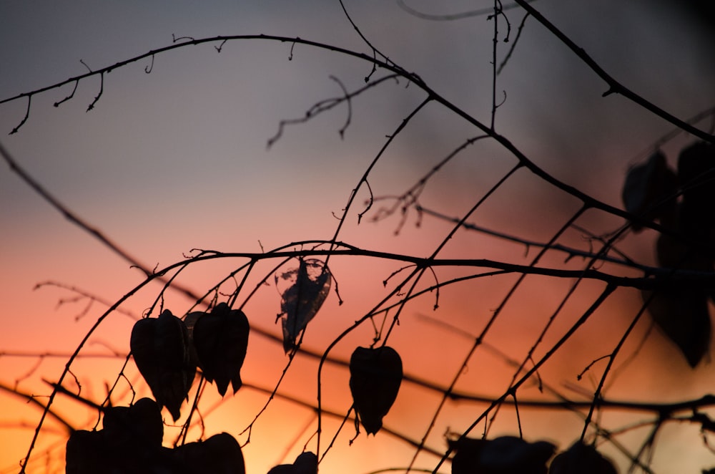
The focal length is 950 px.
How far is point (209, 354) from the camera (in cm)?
42.9
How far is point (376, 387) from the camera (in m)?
0.43
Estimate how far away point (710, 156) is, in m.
0.57
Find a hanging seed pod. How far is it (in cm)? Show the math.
Location: (164, 359)
Endpoints: (152, 318), (178, 418)
Apparent size = √((178 - 152)² + (418 - 318)²) = 103 px
Physical size ≈ 4.7 cm
Distance = focal length · physical size / apparent size = 950 · 4.7 / 103 = 43.3 cm
